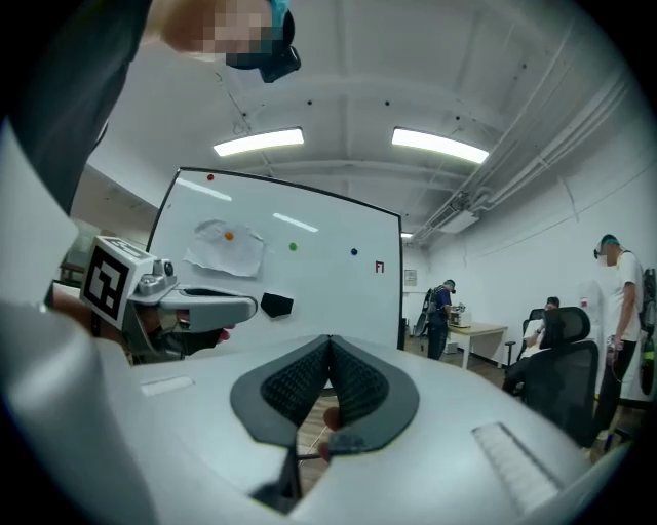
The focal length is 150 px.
- point (194, 194) depth (from camera) (m): 0.52
- point (252, 125) observed depth (m): 1.81
- foreground pick, point (406, 182) vs point (302, 258): point (302, 258)
